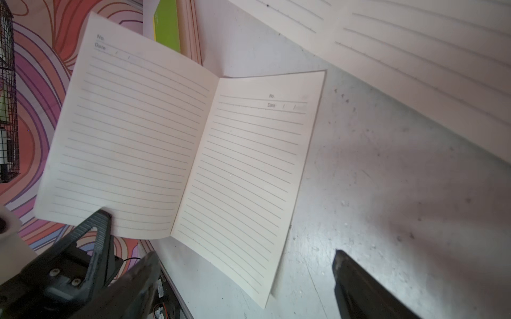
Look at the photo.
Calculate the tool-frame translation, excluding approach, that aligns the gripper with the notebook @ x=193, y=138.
About 3 inches to the left and 0 inches up.
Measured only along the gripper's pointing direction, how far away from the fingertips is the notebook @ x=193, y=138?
Still 7 inches.
